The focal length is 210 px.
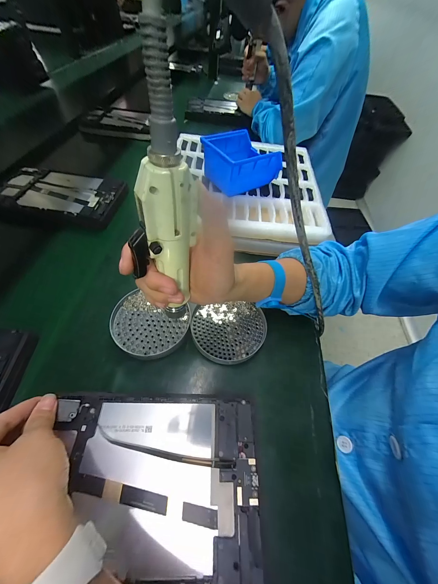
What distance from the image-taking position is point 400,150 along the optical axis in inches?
61.81

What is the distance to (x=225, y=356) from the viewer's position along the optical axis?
30.7 centimetres

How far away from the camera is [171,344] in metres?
0.309

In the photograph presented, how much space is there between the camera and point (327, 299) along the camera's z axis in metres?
0.315

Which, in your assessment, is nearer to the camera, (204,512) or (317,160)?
(204,512)

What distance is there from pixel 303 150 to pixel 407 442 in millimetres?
628

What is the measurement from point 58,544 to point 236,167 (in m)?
0.462

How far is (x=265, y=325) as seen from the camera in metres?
0.336

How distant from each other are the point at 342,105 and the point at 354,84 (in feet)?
0.158

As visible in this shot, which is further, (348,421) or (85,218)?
(85,218)

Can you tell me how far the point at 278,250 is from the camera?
1.384ft

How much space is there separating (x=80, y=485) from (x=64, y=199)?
0.482 metres

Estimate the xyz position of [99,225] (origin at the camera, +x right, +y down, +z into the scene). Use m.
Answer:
(-0.235, -0.131, 0.422)

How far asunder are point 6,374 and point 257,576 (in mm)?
336

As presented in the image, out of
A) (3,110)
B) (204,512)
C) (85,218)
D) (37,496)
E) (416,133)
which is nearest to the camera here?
(37,496)

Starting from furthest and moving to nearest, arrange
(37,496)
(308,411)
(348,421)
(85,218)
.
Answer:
(85,218)
(348,421)
(308,411)
(37,496)

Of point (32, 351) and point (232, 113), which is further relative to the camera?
point (232, 113)

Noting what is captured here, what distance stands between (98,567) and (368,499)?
28.6 centimetres

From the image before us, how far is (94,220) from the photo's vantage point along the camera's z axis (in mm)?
423

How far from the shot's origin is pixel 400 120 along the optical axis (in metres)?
1.375

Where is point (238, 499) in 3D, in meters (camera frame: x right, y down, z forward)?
(0.020, 0.205, 0.211)

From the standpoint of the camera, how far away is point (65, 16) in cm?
82.5

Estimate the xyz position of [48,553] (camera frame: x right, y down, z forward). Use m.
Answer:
(-0.101, 0.156, 0.127)
